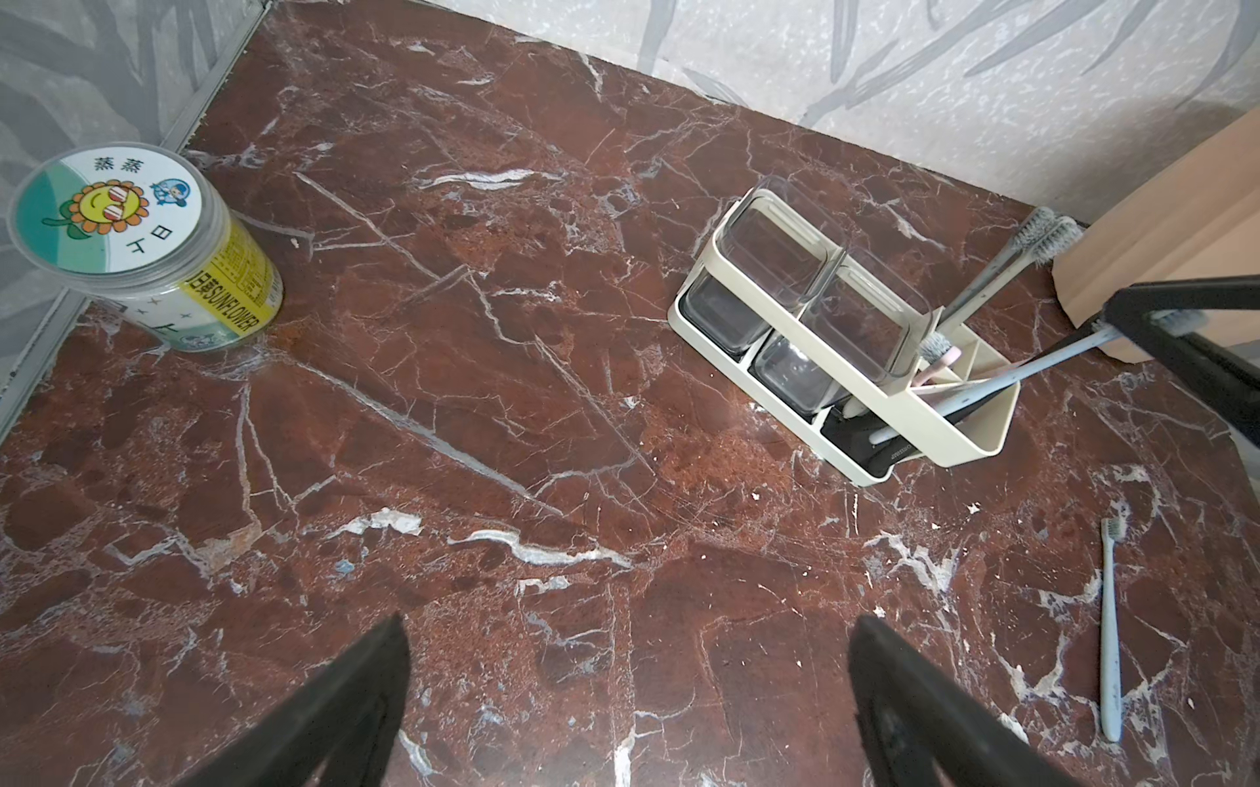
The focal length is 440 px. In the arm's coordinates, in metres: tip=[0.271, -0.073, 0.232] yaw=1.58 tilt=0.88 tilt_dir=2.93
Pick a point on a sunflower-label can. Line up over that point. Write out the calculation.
Sunflower-label can: at (120, 220)
Going straight down, the gripper lands at: (542, 599)
Offset right in the image: about -0.234 m
Offset up in the image: about 0.174 m
Image right, in the arm's axes = (cos(yaw), sin(yaw)) = (cos(1.58), sin(1.58)) = (-0.009, 1.000)
Image up, in the arm's axes = (-sin(yaw), cos(yaw)) = (-1.000, -0.009)
Move = offset right * image right + offset up * image up = -0.234 * (-0.009, 1.000) + 0.174 * (-1.000, -0.009) = (-0.172, -0.236) m
Target = tip + move = (0.271, -0.073) + (-0.172, -0.236) = (0.099, -0.309) m
Length of the move = sqrt((-0.172)^2 + (-0.236)^2) = 0.292 m
Already lined up (within 0.02 m)? 0.292 >= 0.02, so no
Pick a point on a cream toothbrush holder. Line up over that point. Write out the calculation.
Cream toothbrush holder: at (951, 444)
Going straight down, the gripper lands at: (542, 599)
Offset right in the image: about 0.249 m
Offset up in the image: about 0.087 m
Image right, in the arm's axes = (cos(yaw), sin(yaw)) = (cos(1.58), sin(1.58)) = (-0.009, 1.000)
Image up, in the arm's axes = (-sin(yaw), cos(yaw)) = (-1.000, -0.009)
Move = offset right * image right + offset up * image up = 0.249 * (-0.009, 1.000) + 0.087 * (-1.000, -0.009) = (-0.089, 0.248) m
Target = tip + move = (0.271, -0.073) + (-0.089, 0.248) = (0.182, 0.175) m
Length of the move = sqrt((-0.089)^2 + 0.248^2) = 0.263 m
Already lined up (within 0.02 m)? 0.263 >= 0.02, so no
